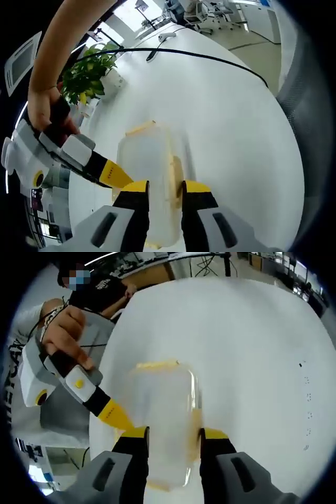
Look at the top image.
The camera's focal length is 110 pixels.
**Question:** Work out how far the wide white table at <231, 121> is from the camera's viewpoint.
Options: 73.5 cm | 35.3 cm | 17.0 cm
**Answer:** 17.0 cm

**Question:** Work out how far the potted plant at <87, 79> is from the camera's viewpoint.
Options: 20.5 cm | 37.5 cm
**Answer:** 37.5 cm

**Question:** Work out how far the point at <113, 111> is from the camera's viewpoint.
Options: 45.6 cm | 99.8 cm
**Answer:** 45.6 cm

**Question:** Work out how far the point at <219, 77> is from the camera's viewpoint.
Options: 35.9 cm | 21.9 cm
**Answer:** 21.9 cm

